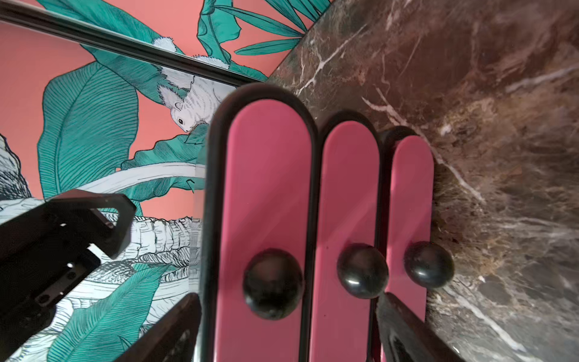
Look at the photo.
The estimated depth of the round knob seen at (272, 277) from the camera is 3.8 inches.
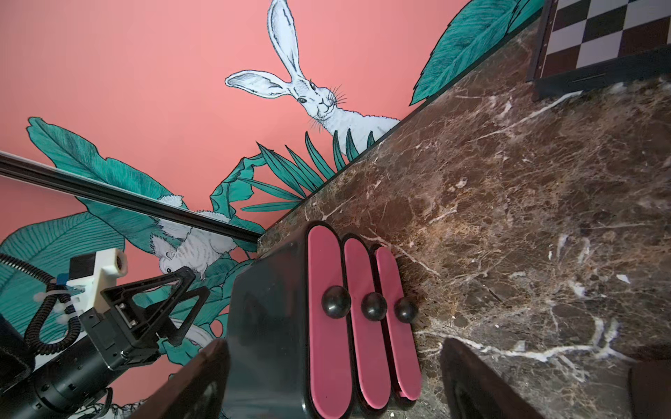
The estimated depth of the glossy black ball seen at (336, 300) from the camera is 9.1 inches.
